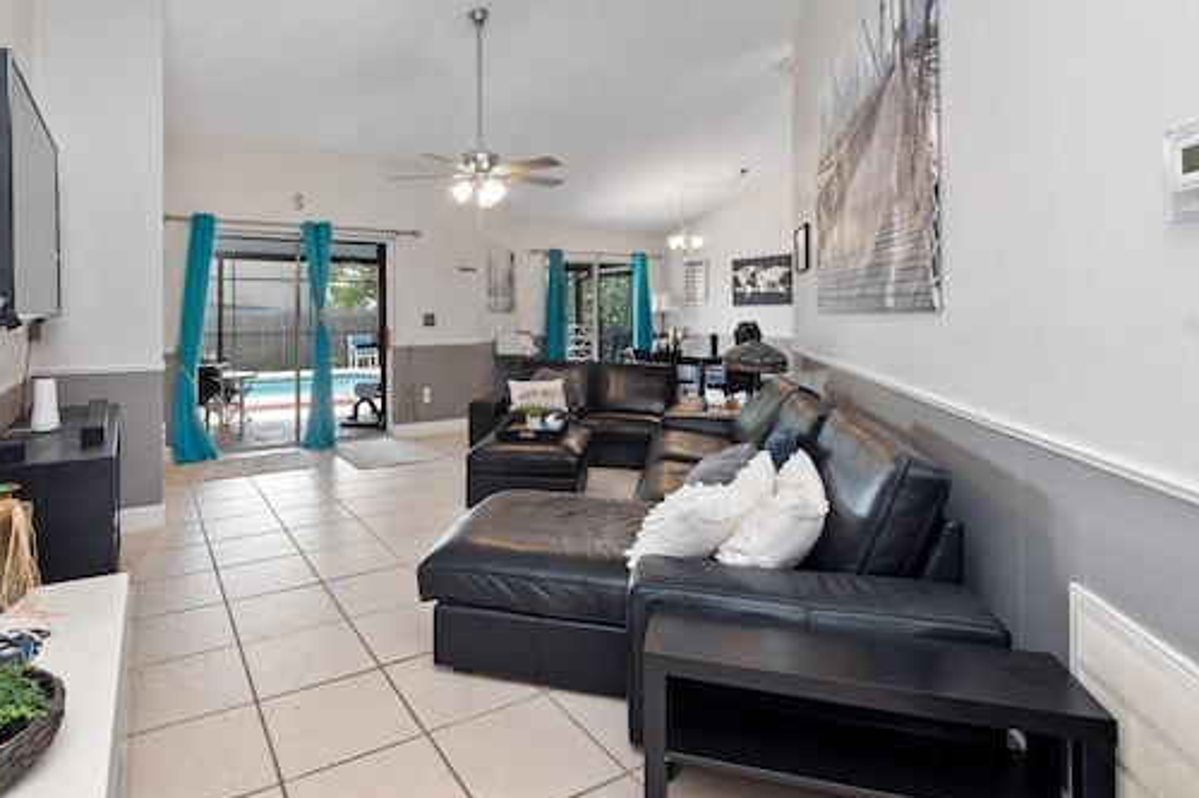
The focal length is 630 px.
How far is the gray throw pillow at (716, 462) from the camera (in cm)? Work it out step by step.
Edge pixels: (683, 483), (758, 451)
Real span ≈ 33.0 cm
Span in the image = sqrt((758 - 683)^2 + (483 - 451)^2) = 82 px
Distance = focal length * real span / span in the image = 630 * 33.0 / 82 = 253.5 cm
